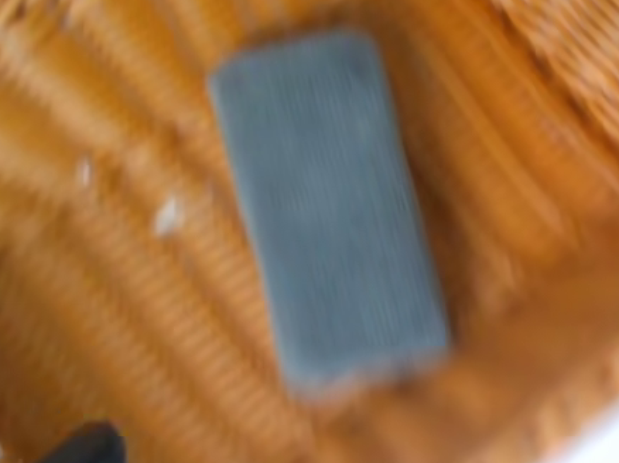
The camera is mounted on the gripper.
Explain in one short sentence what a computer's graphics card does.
A graphics card renders the images that a computer shows on its display.
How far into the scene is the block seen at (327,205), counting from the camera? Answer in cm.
28.1 cm.
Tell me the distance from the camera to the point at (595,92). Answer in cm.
Close to 29.2 cm.
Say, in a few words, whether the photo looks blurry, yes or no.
Yes, it looks blurry.
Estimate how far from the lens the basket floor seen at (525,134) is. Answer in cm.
The camera is 30.3 cm from the basket floor seen at (525,134).
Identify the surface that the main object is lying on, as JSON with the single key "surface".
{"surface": "woven wicker"}
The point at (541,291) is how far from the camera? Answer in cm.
It's 28.9 cm away.
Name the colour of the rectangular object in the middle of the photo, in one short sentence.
The rectangular object is blue-grey.
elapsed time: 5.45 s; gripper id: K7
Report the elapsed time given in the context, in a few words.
5.45 s
